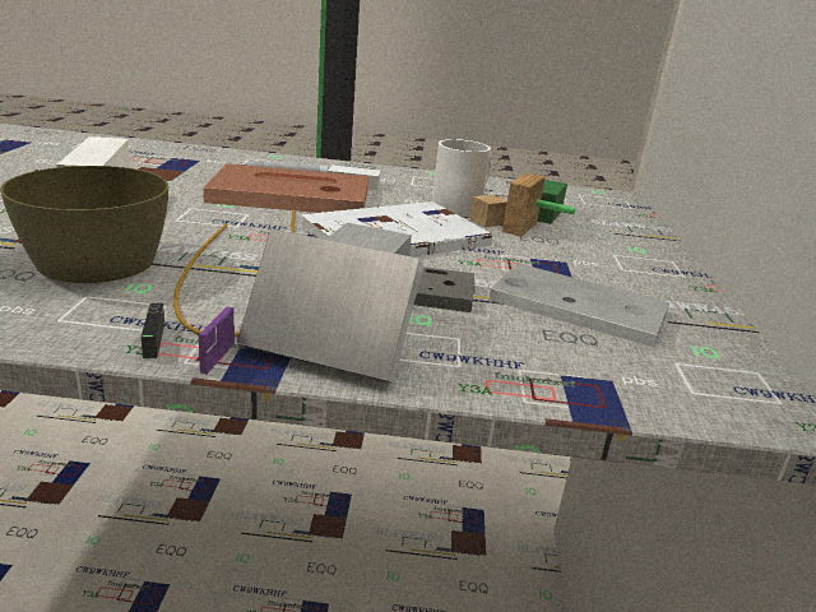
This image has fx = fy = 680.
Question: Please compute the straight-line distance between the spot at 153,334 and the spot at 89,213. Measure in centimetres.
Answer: 15.6cm

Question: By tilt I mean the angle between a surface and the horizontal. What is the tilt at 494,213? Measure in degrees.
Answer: 89 deg

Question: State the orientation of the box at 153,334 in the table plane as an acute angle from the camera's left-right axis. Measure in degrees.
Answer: 78 deg

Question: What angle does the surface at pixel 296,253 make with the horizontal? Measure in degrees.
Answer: 54 deg

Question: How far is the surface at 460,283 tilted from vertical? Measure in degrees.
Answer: 89 deg

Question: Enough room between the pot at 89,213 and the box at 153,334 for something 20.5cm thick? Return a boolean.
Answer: False

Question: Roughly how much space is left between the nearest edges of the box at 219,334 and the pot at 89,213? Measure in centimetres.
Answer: 15.6cm

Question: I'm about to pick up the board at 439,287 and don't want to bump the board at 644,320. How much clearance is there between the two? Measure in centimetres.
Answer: 1.8cm

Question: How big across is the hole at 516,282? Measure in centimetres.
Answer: 2.6cm

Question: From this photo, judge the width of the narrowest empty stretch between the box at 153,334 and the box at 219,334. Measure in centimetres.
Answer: 4.2cm

